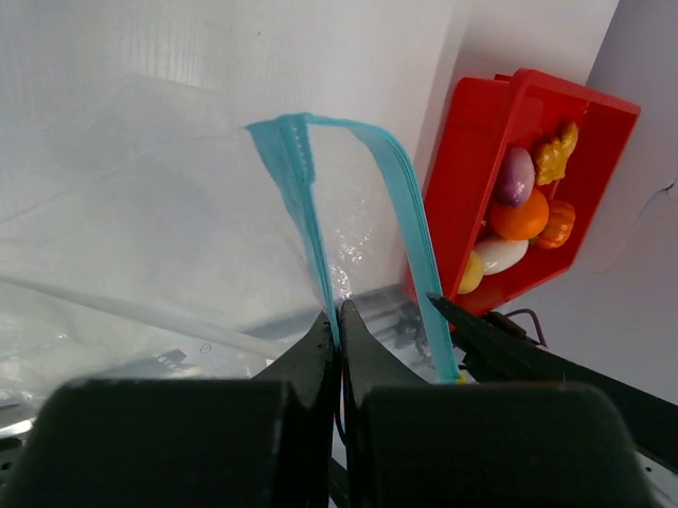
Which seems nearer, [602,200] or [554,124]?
[554,124]

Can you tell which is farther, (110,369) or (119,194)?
(110,369)

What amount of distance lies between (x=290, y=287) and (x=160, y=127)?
0.626ft

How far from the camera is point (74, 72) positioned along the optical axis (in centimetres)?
21.0

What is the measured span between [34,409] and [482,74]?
19.71 inches

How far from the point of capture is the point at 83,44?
0.683 ft

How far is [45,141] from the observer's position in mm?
213

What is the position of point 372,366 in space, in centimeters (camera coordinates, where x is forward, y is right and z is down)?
(8.7, 0.7, 2.4)

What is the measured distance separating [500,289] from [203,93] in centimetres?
47.9

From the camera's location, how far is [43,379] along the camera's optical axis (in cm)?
26.2

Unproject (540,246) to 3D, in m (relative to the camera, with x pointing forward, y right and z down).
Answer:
(0.698, 0.345, -0.010)

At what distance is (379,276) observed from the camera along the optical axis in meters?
0.483

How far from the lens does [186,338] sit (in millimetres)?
331

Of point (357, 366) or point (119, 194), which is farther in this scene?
point (119, 194)

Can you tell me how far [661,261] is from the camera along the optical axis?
2.204 ft

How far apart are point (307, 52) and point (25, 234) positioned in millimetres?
214

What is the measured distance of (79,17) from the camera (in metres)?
0.203
